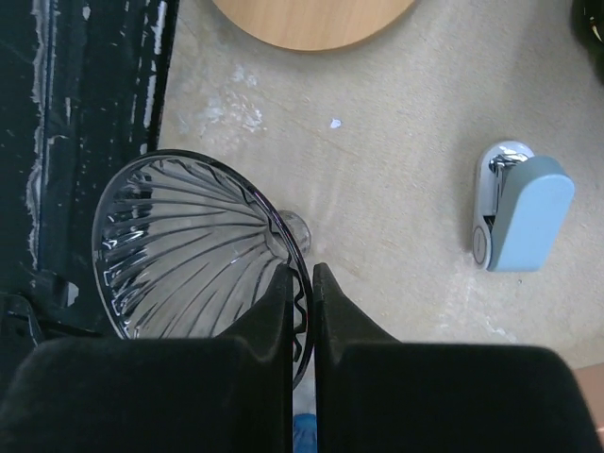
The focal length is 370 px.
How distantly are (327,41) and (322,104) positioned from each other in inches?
1.45

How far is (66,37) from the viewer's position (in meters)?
0.201

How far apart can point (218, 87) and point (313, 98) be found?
5.3 centimetres

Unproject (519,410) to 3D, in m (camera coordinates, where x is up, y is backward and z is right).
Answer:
(-0.015, -0.030, 0.017)

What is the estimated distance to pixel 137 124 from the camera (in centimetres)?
21.2

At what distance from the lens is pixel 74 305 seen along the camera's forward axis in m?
0.251

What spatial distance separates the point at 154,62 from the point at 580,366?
306 millimetres

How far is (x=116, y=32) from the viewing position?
198 mm

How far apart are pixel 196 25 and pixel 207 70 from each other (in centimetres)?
2.3

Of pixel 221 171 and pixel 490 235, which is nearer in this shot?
pixel 221 171

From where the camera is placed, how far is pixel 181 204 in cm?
17.4

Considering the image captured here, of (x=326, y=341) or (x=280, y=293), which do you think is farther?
(x=280, y=293)

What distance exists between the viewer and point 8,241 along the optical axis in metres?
0.237

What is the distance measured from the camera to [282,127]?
0.674ft

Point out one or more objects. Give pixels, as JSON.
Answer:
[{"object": "clear dripper", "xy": [189, 255]}]

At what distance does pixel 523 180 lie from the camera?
152 mm

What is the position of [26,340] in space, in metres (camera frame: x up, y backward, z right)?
(-0.076, -0.254, -0.195)

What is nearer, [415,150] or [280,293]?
[280,293]
